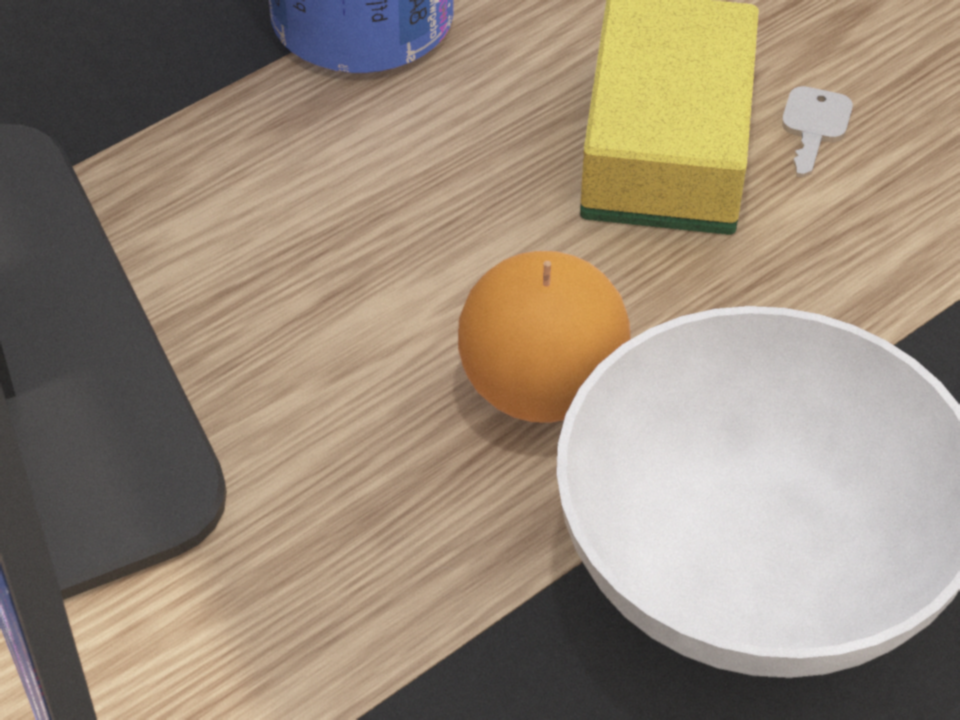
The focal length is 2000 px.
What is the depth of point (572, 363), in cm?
67.0
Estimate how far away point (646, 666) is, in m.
0.647
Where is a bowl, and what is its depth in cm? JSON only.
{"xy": [766, 490], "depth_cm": 68.5}
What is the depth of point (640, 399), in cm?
68.1
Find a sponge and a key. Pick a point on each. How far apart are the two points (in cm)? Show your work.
Sponge: pixel (670, 115), depth ≈ 75.3 cm
Key: pixel (815, 122), depth ≈ 80.1 cm
Gap in the image plane ≈ 6.3 cm
Depth gap = 80.1 − 75.3 = 4.8 cm
Straight-line distance = √(gap in the image plane² + depth gap²) = √(6.3² + 4.8²) = 7.9 cm
